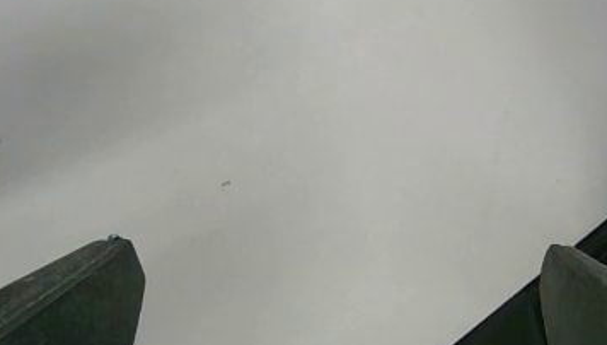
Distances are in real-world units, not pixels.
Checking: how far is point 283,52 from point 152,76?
Approximately 6.5 centimeters.
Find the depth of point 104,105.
Estimated at 28.7 centimeters.
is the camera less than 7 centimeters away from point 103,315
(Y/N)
N.
